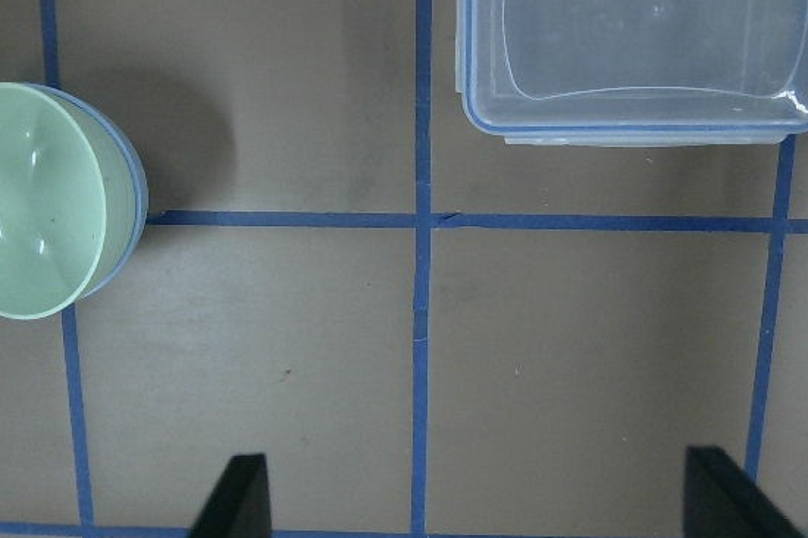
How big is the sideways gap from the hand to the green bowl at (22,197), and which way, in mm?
My estimate is 273 mm left.

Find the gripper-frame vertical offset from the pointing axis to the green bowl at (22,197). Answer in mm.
Shift 40 mm up.

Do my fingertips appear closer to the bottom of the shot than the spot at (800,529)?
No.

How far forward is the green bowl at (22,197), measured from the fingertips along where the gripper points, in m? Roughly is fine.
I'd say 0.29 m.

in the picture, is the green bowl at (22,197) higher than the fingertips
Yes.

